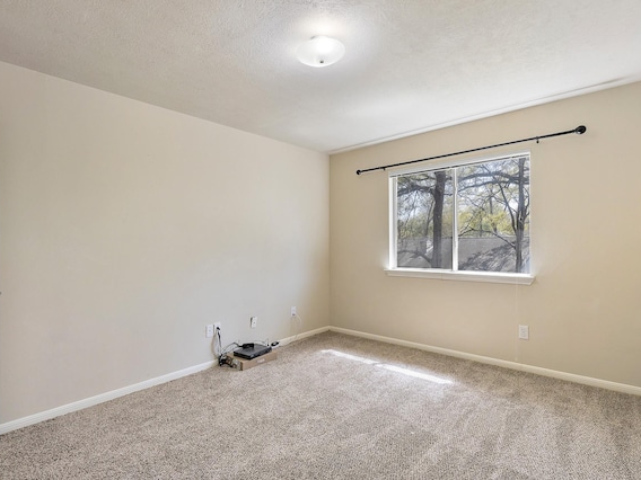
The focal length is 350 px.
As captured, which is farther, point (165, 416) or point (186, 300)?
point (186, 300)

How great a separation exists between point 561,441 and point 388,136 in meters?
3.07

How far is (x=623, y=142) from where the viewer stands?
2.59 metres

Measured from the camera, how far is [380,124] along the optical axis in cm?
347

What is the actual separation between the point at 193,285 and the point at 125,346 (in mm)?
713

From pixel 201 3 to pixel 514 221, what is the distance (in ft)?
9.73

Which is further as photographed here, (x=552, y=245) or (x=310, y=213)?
(x=310, y=213)

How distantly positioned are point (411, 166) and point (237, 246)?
208 centimetres

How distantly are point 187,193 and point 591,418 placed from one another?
350 cm

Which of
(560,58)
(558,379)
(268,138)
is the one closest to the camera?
(560,58)

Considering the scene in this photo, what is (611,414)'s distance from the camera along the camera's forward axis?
2282 mm

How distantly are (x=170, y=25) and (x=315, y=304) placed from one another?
3335 millimetres

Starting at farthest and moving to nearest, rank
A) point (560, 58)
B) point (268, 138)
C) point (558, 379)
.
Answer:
point (268, 138) → point (558, 379) → point (560, 58)

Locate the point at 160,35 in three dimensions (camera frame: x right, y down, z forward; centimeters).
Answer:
(-89, -115, 198)

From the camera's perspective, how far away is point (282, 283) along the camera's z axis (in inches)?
160

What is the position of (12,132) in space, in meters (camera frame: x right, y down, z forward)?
(-1.98, -0.69, 2.29)

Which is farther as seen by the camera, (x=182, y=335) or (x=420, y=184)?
(x=420, y=184)

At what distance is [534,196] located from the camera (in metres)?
3.02

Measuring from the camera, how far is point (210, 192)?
336 cm

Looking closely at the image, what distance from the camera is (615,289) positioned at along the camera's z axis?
8.63ft

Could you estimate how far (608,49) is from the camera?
6.82 feet

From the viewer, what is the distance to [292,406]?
8.24ft

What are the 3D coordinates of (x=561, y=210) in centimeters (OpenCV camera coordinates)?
(201, -25, 287)
